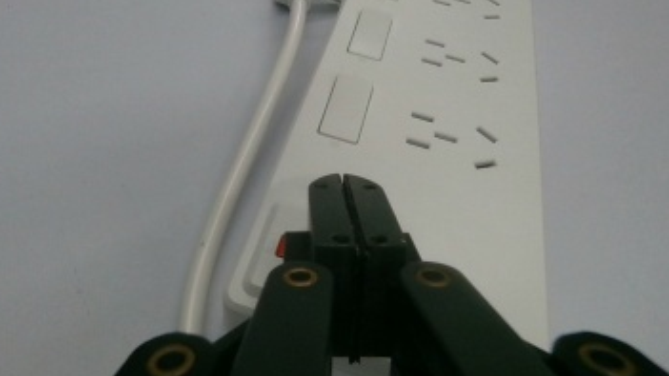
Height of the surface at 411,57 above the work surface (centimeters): 2.4
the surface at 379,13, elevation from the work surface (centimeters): 2.5
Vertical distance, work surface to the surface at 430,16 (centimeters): 2.4
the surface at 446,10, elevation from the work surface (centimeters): 2.4
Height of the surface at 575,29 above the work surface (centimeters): 0.0
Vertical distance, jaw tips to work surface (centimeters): 3.1
